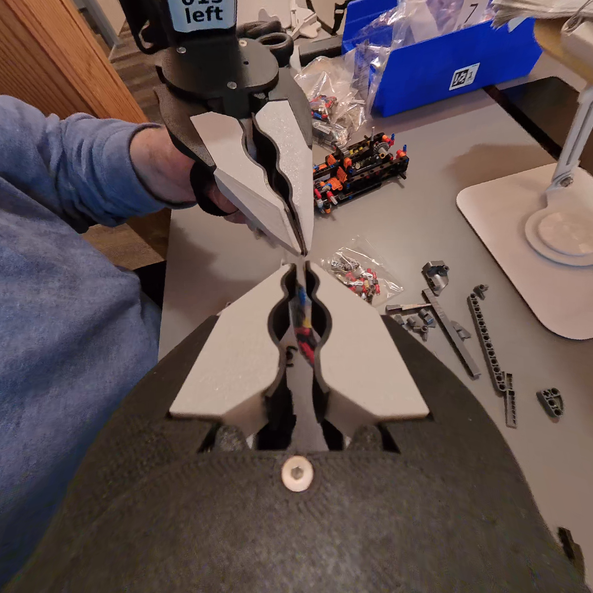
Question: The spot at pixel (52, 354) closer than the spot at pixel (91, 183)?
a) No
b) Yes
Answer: b

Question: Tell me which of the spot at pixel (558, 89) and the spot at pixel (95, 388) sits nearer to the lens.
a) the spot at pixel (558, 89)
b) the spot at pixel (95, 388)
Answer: b

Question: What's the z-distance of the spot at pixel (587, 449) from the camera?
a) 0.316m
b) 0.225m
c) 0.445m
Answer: b

